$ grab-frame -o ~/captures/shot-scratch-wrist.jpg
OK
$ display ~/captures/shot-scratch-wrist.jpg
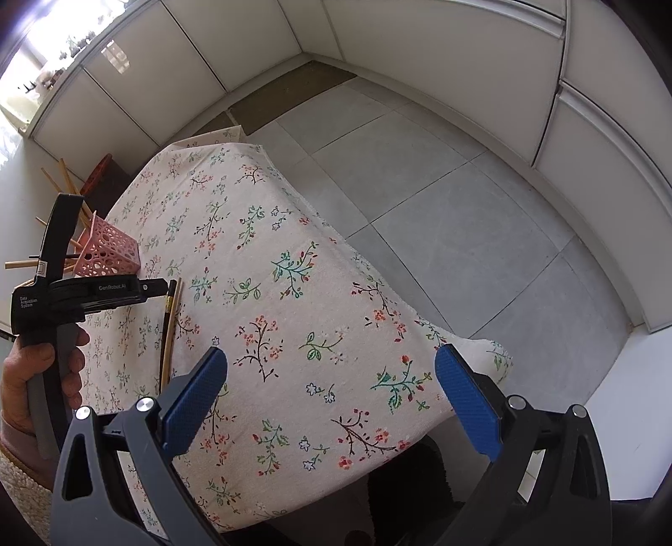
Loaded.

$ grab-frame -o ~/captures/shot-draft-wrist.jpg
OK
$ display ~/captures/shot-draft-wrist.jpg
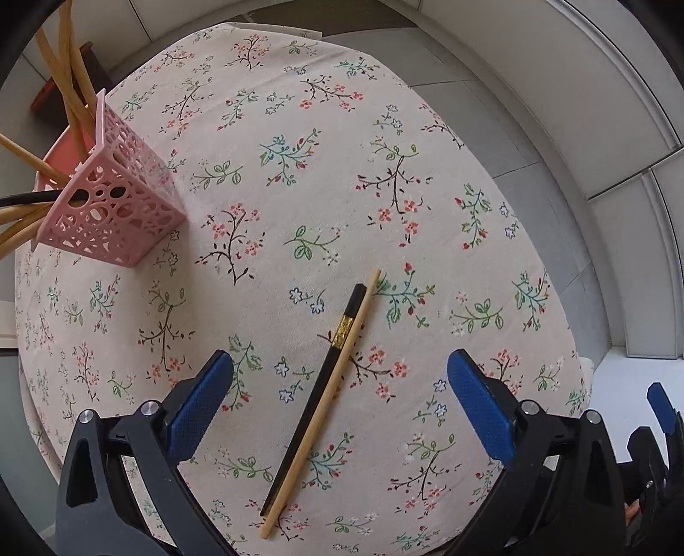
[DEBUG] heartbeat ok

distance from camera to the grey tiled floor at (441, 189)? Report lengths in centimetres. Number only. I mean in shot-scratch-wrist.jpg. 51.2
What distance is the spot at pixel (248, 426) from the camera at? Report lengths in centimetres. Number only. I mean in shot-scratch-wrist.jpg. 19.0
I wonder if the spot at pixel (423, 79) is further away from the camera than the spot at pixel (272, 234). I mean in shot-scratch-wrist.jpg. yes
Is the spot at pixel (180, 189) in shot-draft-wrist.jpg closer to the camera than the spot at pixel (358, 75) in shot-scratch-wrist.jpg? yes
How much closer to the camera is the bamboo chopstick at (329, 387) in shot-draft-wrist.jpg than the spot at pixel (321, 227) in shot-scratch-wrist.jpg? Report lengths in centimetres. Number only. 11.7
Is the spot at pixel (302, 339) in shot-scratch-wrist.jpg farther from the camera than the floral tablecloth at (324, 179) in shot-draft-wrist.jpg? yes
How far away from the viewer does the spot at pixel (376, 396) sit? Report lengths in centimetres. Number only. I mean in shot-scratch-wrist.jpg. 17.3
